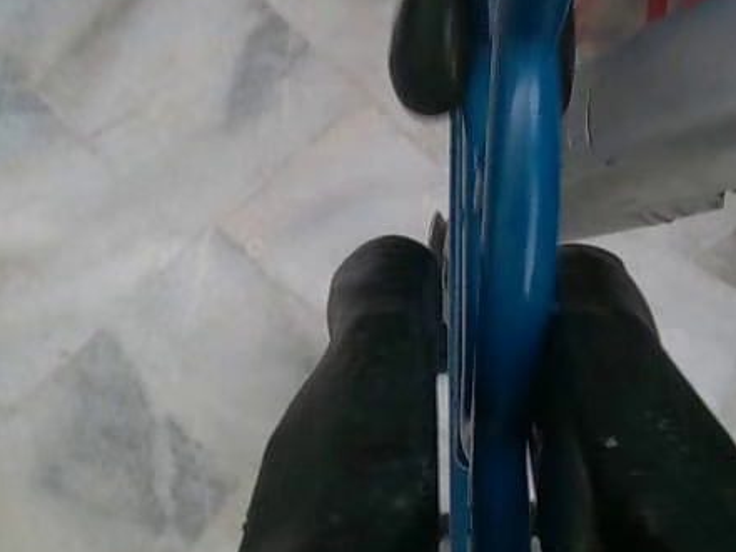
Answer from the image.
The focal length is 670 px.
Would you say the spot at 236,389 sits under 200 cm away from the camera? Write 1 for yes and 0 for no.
1
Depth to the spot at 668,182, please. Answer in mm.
282 mm or so.
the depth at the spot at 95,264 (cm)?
I'd say 81.8 cm.
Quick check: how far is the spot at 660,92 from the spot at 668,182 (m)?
Somewhere around 0.042 m.
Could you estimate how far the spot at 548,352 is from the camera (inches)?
2.8 in from the camera.
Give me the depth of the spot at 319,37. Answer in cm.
It's 94.0 cm away.
